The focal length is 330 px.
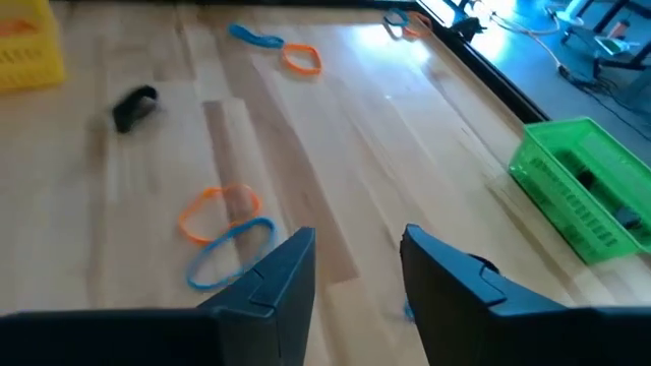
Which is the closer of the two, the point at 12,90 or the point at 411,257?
the point at 411,257

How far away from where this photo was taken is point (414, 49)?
0.524 m

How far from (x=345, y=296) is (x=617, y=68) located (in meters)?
3.541

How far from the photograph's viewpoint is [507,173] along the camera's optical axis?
1.238ft

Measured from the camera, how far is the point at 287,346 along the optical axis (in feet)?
0.206

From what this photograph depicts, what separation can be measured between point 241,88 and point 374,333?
29.0cm

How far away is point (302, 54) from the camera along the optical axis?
0.449 meters

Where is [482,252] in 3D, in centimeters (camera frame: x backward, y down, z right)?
(-30.0, 6.4, 13.7)

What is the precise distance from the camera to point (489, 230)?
0.319 m

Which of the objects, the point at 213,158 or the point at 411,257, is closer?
the point at 411,257

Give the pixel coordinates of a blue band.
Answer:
[229, 252]

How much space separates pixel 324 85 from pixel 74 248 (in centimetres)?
30.2

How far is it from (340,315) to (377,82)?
1.020 ft

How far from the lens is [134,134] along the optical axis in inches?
11.97

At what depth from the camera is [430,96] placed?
44.7 cm

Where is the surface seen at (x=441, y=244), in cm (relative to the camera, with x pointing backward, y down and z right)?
(-8.8, 1.7, 2.9)

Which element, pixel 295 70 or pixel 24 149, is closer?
pixel 24 149

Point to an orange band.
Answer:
(213, 207)

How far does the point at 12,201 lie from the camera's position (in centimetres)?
24.2
